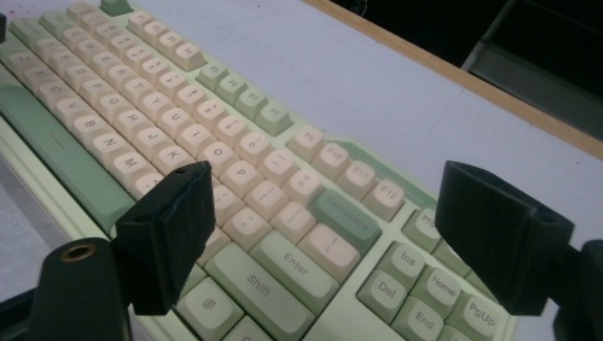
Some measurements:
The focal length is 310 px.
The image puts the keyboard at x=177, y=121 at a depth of 18 cm.
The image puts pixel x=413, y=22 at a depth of 160 cm.
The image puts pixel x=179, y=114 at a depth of 19 cm.
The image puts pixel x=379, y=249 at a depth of 16 cm.
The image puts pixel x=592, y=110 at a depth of 124 cm.
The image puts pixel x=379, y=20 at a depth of 173 cm.
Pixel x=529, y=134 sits 32 cm from the camera.
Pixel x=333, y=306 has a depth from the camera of 14 cm.
